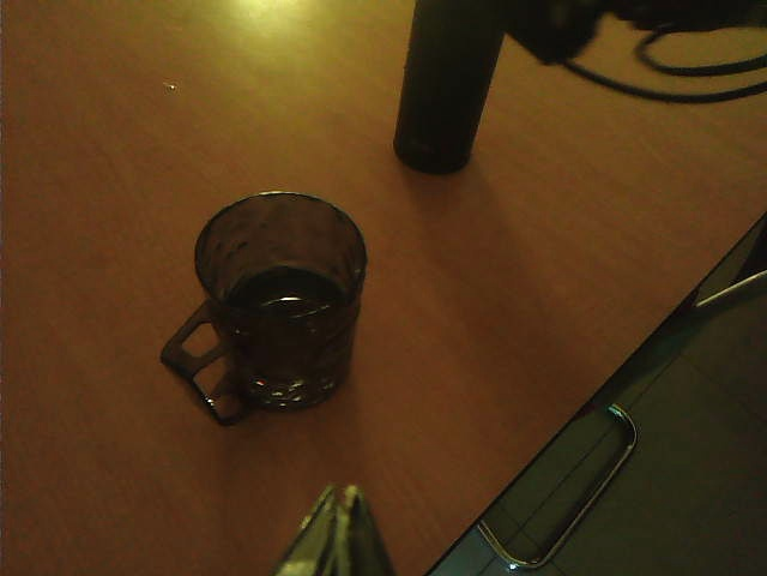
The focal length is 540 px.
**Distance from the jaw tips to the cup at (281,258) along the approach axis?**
Close to 21.0 cm.

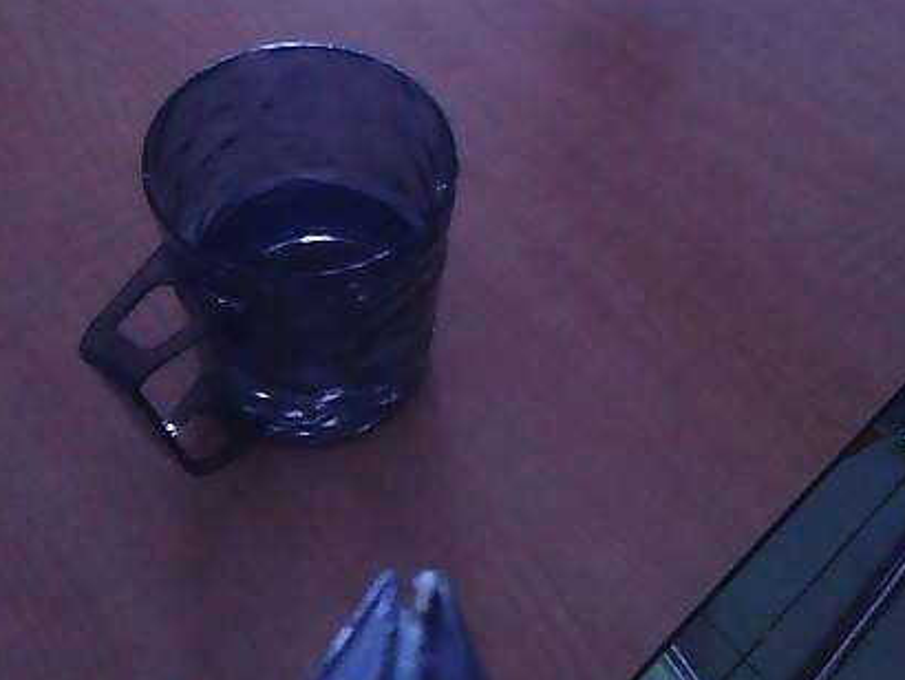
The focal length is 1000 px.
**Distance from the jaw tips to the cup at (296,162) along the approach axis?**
Close to 21.0 cm.

